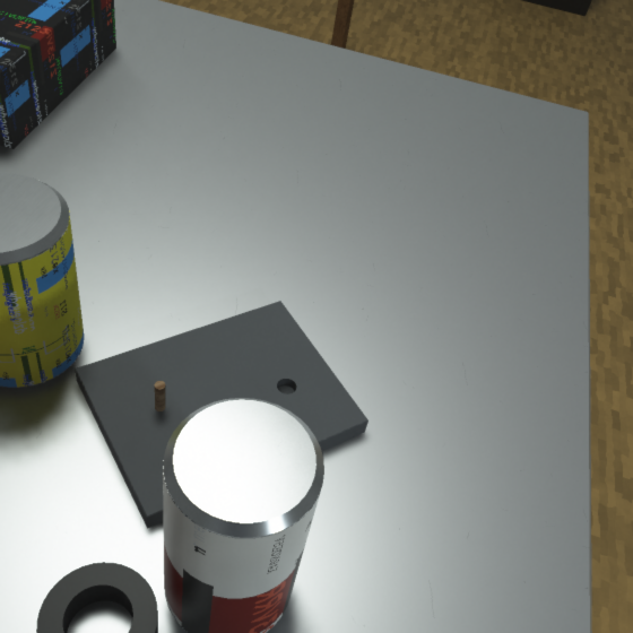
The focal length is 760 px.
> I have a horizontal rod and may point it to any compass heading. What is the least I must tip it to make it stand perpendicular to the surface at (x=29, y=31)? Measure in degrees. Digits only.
90
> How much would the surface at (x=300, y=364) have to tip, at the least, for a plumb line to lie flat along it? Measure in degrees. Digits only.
90
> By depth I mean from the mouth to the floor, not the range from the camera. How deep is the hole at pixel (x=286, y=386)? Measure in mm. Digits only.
7
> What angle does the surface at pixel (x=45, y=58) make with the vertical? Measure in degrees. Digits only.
0
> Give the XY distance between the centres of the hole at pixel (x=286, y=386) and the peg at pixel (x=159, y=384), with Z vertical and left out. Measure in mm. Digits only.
79
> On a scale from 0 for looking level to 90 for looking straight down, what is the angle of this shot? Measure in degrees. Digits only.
46
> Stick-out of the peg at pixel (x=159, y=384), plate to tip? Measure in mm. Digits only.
22
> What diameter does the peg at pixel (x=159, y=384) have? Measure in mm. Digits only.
6
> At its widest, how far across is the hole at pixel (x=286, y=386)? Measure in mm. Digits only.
12
